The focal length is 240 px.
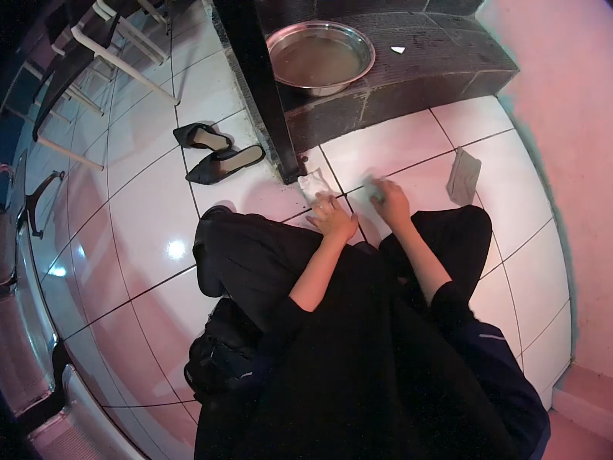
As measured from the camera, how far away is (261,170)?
63.8 cm

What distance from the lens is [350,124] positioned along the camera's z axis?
0.589 metres

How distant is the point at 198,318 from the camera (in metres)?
0.575

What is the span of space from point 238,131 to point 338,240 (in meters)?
0.463

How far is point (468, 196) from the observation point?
58.6cm

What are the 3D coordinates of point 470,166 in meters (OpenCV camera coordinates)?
(0.499, -0.202, 0.582)

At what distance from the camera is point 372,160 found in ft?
2.032

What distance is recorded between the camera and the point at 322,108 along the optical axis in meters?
0.475

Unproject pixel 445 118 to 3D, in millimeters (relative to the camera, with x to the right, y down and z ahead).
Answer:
(450, -376, 617)

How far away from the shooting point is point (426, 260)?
0.411 m

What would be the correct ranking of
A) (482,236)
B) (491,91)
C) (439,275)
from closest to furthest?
(439,275) → (482,236) → (491,91)

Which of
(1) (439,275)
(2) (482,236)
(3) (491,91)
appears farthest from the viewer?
(3) (491,91)

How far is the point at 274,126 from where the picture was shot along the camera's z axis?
35.5 cm

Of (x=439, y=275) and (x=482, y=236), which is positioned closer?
(x=439, y=275)

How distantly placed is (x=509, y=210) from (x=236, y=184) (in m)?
0.873

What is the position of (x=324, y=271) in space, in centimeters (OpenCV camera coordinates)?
(3.5, 7.9, 45.0)

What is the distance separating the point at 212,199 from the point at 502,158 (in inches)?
37.87

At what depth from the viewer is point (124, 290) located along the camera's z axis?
0.635 m

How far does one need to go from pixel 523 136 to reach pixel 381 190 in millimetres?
723

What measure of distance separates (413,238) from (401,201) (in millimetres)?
95

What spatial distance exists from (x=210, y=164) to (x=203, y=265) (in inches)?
11.12

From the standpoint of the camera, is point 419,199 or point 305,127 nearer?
point 305,127
